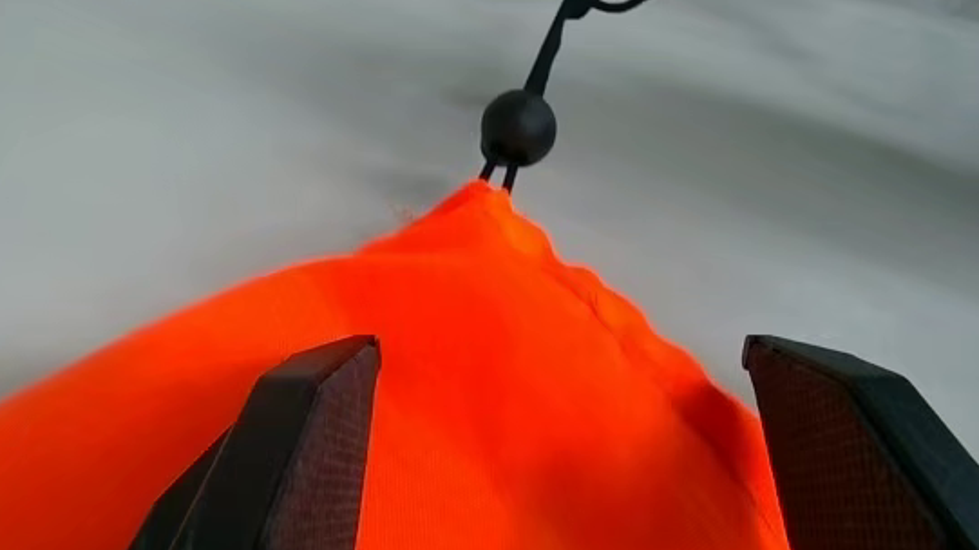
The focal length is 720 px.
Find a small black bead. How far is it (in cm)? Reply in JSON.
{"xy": [520, 125], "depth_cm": 13.8}
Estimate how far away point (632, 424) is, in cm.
10.7
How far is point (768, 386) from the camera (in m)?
0.094
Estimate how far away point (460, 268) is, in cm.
12.4
